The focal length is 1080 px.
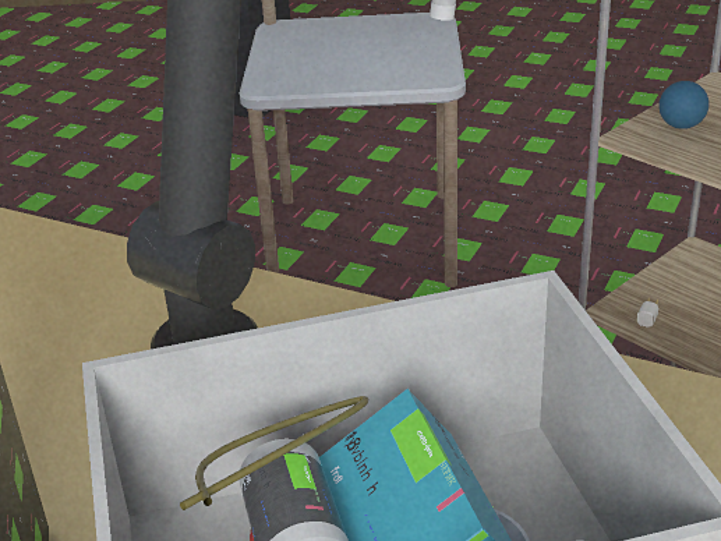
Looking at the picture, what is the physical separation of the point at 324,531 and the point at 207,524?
0.797 feet

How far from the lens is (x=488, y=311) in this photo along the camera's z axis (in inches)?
36.26

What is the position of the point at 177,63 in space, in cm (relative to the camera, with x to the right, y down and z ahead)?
(-16.2, -18.4, 95.2)

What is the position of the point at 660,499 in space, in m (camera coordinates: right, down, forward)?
(0.215, 0.165, 0.785)

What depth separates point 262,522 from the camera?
73.5 centimetres

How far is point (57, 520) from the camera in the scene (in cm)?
94.2

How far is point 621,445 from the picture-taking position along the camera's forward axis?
0.835 meters

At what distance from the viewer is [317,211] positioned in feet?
8.565

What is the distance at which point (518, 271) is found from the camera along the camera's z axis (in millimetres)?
2354

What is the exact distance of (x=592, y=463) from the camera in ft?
2.955

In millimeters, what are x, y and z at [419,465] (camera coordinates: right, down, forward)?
(42, 138, 771)

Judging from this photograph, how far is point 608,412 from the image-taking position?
33.32 inches

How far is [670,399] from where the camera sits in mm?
1040
